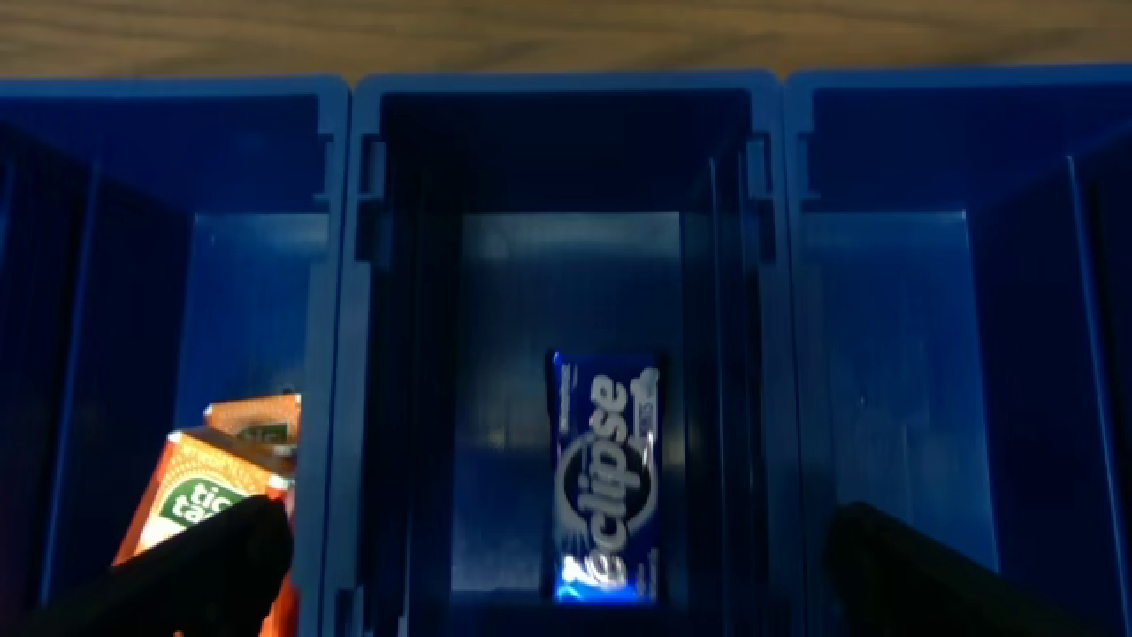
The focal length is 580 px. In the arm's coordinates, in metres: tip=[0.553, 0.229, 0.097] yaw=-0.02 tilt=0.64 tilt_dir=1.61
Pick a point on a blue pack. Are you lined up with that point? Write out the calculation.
Blue pack: at (607, 476)
Going straight down, the gripper lands at: (575, 460)
Gap right in the image ~ 0.010 m
Gap up in the image ~ -0.005 m
Image right, in the arm's axes = (cos(yaw), sin(yaw)) = (cos(-0.02), sin(-0.02)) = (1.000, -0.020)
Image up, in the arm's axes = (-sin(yaw), cos(yaw)) = (0.020, 1.000)
Move = gap right * image right + gap up * image up = 0.010 * (1.000, -0.020) + (-0.005) * (0.020, 1.000) = (0.010, -0.005) m
Target = tip + move = (0.553, 0.229) + (0.010, -0.005) = (0.563, 0.224) m
Length of the move = sqrt(0.010**2 + (-0.005)**2) = 0.011 m
Lined up (within 0.02 m)? 0.011 < 0.02, so yes
